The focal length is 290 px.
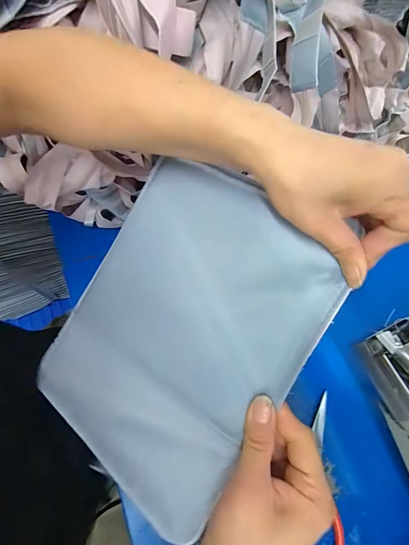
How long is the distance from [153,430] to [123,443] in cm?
3.3

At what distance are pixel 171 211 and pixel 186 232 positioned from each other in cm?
2.9

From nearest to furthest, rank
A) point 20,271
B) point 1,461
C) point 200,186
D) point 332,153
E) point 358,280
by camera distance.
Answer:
point 332,153
point 358,280
point 200,186
point 1,461
point 20,271

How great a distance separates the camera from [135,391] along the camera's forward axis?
10.70 inches

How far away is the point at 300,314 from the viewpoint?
0.761 feet

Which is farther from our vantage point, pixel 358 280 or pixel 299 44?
pixel 299 44

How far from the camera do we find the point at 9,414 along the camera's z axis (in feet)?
1.105

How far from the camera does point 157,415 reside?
0.251 meters

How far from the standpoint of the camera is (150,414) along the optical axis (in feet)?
0.834

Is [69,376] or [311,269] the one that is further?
[69,376]

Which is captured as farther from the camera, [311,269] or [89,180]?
[89,180]

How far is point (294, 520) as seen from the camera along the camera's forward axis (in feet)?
0.614

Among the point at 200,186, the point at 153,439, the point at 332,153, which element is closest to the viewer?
the point at 332,153

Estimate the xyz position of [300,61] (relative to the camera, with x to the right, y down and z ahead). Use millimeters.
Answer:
(111, -242, 328)

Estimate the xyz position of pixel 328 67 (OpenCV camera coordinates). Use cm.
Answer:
(16.2, -26.7, 37.0)

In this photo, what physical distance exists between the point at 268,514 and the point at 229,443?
51mm

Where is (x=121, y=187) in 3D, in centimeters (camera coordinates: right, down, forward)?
(-12.2, -12.6, 43.0)

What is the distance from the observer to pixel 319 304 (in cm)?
22.8

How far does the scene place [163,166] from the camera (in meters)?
0.305

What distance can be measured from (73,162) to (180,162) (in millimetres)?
157

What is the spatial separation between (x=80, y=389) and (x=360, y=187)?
30.8 centimetres

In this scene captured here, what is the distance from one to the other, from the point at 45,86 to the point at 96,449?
12.02 inches

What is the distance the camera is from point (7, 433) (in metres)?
0.332
